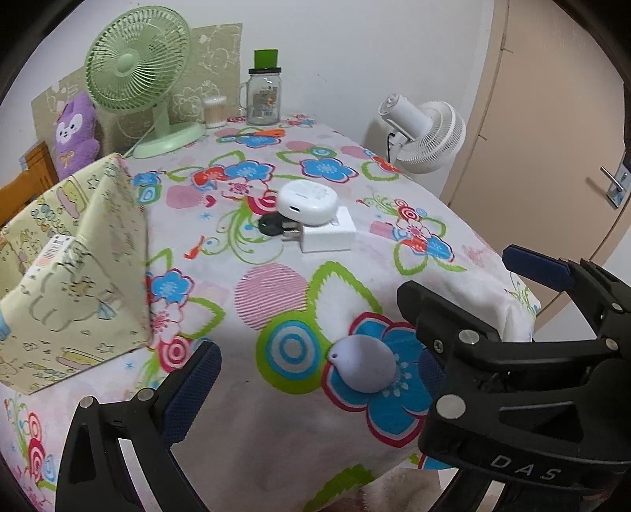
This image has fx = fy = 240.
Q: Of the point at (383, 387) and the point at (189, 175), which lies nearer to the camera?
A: The point at (383, 387)
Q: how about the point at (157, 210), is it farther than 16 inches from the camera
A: No
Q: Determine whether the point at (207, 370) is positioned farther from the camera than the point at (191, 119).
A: No
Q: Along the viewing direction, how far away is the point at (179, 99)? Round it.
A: 16 inches
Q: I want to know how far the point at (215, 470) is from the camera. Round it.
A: 4 inches
